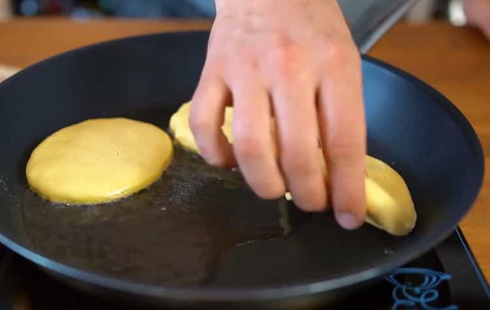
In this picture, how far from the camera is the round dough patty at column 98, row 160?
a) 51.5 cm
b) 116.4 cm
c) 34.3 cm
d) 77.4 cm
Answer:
a
